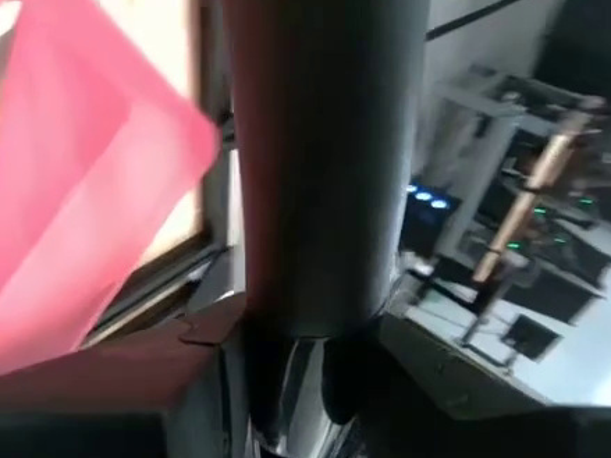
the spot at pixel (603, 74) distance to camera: 154 inches
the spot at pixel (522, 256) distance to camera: 141 inches
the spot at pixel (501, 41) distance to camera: 140 inches
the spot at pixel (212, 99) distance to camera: 13 inches
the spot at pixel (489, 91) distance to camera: 136 inches
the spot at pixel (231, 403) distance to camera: 3 inches
